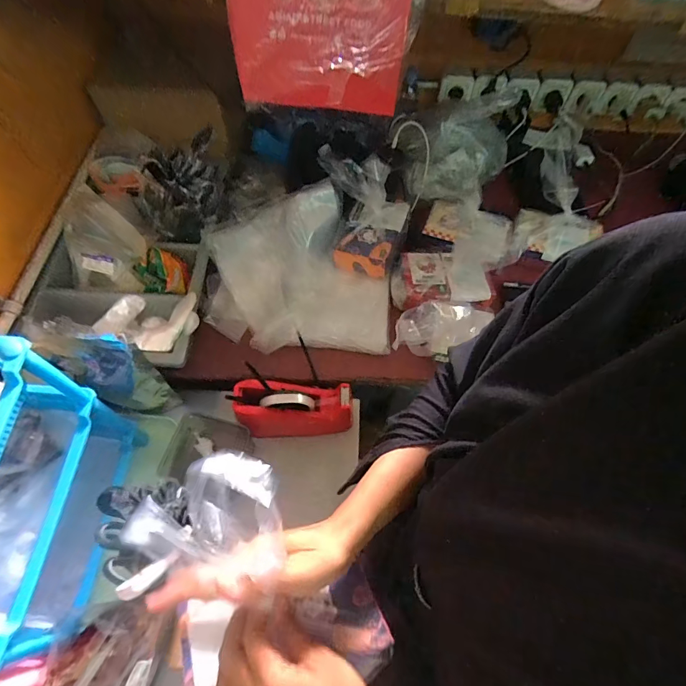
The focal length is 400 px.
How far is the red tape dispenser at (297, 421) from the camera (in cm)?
69.5
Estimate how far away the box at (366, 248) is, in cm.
81.5
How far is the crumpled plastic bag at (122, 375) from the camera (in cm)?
63.9
